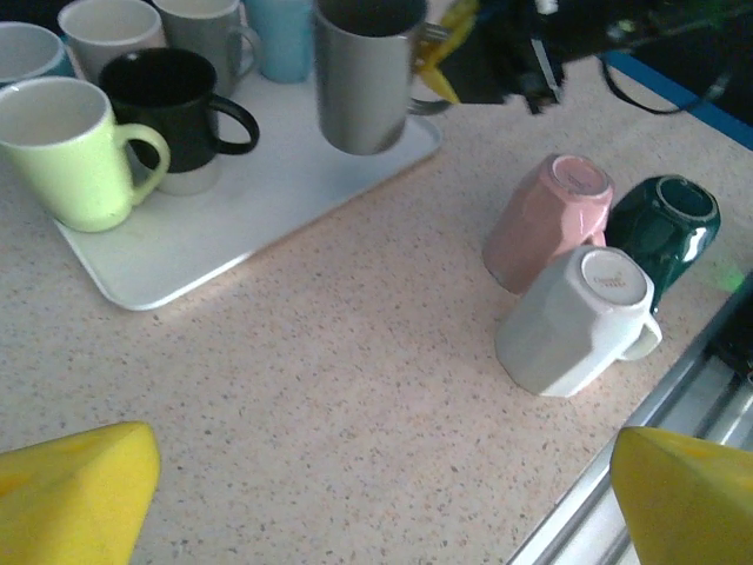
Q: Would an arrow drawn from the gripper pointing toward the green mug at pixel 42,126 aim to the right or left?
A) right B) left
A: B
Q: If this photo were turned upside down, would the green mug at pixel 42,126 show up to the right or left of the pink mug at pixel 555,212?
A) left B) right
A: B
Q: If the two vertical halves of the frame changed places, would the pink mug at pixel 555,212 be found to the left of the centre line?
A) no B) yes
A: B
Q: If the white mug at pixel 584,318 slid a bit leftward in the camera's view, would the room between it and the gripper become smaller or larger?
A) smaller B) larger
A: A
